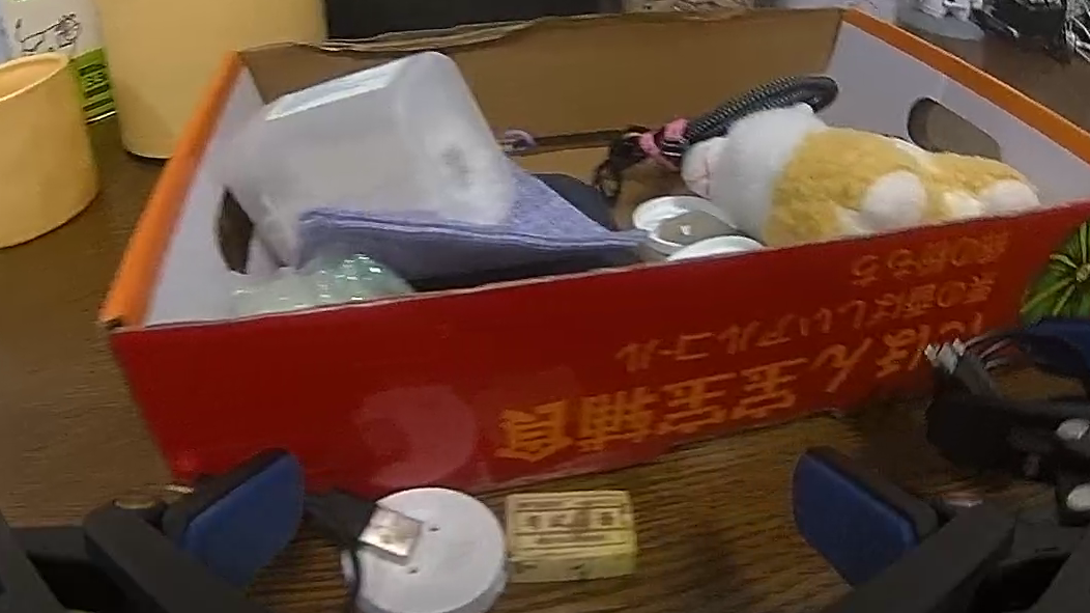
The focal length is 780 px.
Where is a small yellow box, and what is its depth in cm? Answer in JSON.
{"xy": [571, 535], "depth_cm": 18.0}
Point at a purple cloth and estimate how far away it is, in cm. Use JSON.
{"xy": [450, 234], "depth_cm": 20.2}
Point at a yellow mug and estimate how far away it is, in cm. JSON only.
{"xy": [1, 150], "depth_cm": 30.6}
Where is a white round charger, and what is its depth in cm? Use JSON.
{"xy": [430, 555], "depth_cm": 17.7}
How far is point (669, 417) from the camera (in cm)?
20.1
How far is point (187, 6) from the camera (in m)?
0.36
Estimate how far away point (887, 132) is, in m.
0.36
